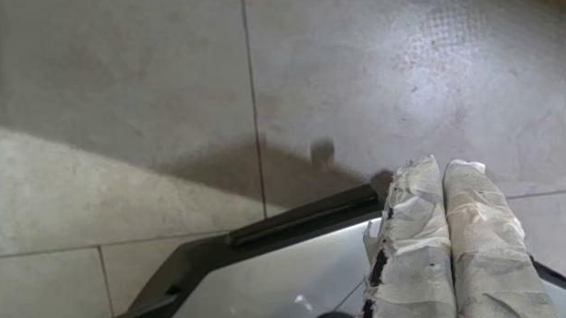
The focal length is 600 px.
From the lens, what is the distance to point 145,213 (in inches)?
27.15

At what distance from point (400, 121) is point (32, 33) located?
1.256 feet

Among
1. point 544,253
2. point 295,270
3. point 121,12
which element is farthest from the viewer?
point 544,253

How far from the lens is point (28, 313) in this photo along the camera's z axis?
27.78 inches

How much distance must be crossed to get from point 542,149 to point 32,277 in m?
0.61

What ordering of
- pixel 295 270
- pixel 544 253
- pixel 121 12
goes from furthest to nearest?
pixel 544 253 → pixel 121 12 → pixel 295 270

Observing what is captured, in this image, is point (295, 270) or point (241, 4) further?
point (241, 4)

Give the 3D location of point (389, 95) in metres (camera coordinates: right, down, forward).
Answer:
(0.122, -0.072, 0.677)

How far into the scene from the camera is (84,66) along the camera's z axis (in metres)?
0.65

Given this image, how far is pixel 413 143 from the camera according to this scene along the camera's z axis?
2.267ft

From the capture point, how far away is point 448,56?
2.190 feet

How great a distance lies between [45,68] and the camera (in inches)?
25.59

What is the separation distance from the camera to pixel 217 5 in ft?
2.12

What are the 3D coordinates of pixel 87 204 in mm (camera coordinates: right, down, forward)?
(-205, 51, 683)

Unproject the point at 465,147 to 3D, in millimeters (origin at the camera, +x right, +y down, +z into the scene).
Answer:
(219, -14, 696)

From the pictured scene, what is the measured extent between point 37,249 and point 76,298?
0.222ft

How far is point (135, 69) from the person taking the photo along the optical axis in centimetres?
65.5

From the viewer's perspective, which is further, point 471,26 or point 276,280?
point 471,26

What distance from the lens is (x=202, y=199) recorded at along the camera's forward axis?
691 mm

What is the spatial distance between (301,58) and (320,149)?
10.3 centimetres

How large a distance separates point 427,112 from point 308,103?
13.8 cm

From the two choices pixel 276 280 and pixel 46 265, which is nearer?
pixel 276 280

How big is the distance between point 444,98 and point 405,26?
0.305ft
